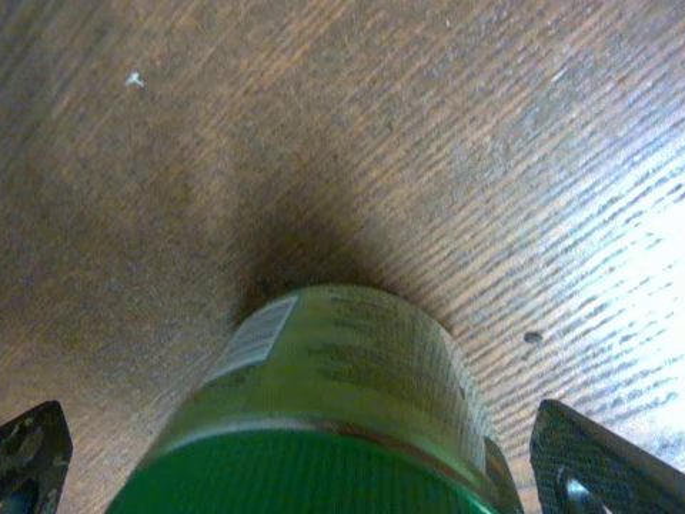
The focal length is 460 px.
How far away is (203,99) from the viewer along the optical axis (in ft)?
0.353

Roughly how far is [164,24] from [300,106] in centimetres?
3.7

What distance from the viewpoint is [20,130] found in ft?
0.371

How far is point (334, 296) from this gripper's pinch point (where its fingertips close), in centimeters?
3.0

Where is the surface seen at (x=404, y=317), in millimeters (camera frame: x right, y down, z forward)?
(14, 14, 110)

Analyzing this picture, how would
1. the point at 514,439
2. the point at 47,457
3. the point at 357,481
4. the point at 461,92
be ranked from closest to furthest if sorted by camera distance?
the point at 357,481 < the point at 47,457 < the point at 461,92 < the point at 514,439

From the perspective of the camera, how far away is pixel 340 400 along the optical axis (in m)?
0.075

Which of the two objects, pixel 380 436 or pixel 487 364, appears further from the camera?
pixel 487 364

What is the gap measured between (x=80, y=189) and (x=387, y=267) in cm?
8.2

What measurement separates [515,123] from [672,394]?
3.03 inches

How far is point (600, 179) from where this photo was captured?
0.106m

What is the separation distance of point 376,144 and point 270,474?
0.242 feet

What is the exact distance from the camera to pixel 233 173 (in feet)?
0.367

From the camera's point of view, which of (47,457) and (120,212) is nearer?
(47,457)

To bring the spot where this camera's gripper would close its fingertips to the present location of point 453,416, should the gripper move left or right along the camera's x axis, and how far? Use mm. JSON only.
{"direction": "right", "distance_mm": 28}

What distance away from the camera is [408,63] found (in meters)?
0.102

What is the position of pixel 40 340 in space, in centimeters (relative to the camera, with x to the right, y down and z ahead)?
(-9.0, 2.5, 13.0)

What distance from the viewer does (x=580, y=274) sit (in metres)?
0.112

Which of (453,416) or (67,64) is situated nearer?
(453,416)

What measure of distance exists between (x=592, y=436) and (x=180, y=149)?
104mm

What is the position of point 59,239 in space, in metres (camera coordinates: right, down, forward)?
(-0.078, -0.005, 0.121)

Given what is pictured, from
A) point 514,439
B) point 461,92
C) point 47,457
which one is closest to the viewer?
point 47,457

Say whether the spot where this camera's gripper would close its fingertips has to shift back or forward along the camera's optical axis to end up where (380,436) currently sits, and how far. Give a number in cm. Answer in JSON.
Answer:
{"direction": "back", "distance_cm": 2.5}

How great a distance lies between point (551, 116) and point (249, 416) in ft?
0.286

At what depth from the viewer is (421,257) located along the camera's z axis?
0.374 ft

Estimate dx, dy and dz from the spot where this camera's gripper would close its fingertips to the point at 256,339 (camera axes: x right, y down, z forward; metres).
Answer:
(-0.011, -0.017, 0.005)

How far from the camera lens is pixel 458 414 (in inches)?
3.47
